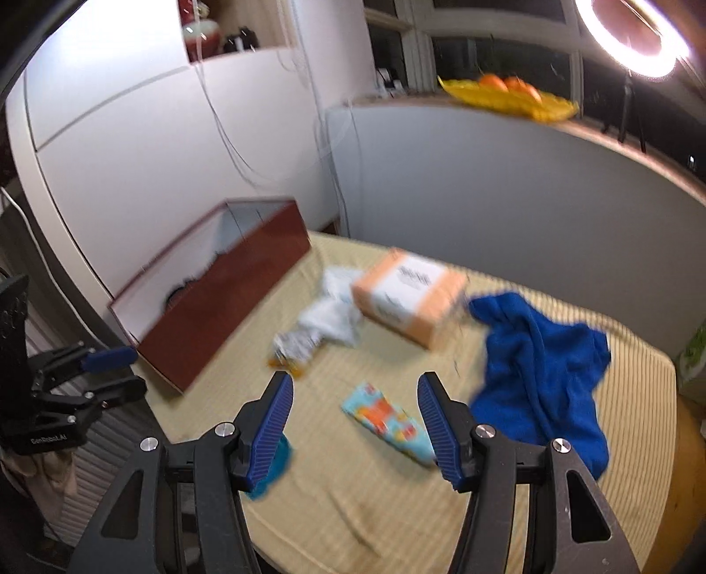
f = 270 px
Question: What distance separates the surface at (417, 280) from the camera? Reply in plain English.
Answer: Roughly 292 mm.

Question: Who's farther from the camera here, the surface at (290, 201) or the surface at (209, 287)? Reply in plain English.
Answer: The more distant is the surface at (290, 201).

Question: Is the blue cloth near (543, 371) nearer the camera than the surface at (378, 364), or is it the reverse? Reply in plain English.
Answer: I'd say the blue cloth near (543, 371).

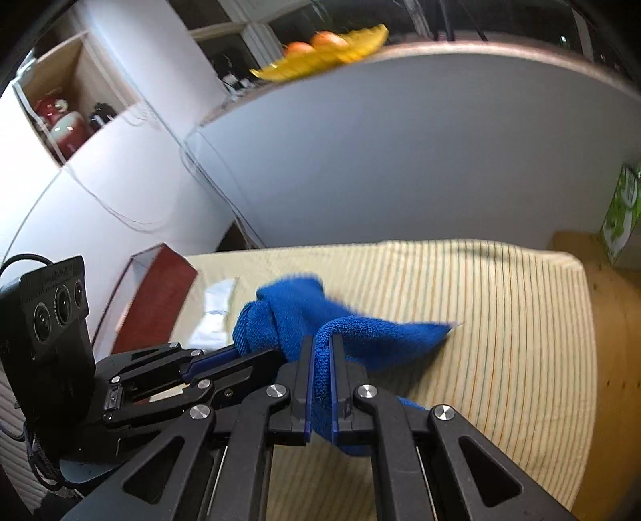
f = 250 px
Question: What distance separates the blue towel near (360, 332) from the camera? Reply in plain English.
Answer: Roughly 131 mm.

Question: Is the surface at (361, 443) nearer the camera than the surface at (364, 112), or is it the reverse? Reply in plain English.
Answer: I'd say the surface at (361, 443).

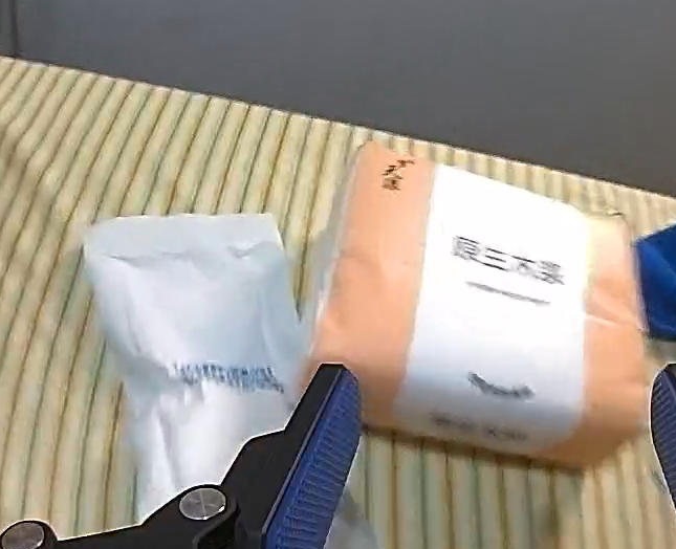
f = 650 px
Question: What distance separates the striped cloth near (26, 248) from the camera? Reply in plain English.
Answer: Roughly 221 mm.

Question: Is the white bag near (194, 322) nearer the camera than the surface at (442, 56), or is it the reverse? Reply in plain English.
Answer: I'd say the white bag near (194, 322).

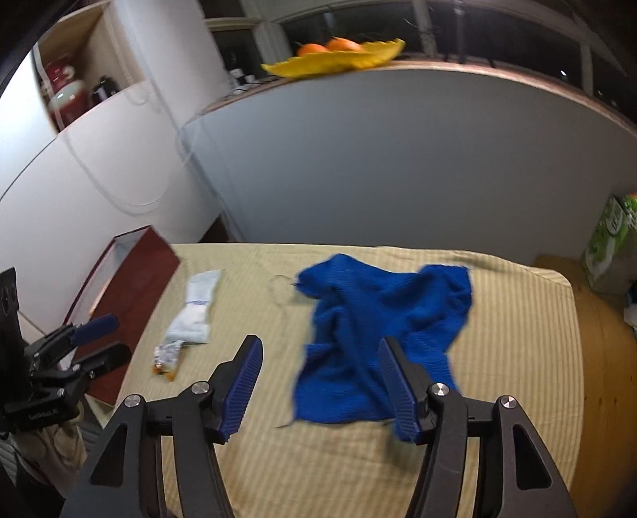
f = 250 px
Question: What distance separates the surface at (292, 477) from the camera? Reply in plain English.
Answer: Roughly 165 mm.

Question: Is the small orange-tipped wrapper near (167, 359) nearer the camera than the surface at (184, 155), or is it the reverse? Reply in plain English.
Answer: I'd say the small orange-tipped wrapper near (167, 359).

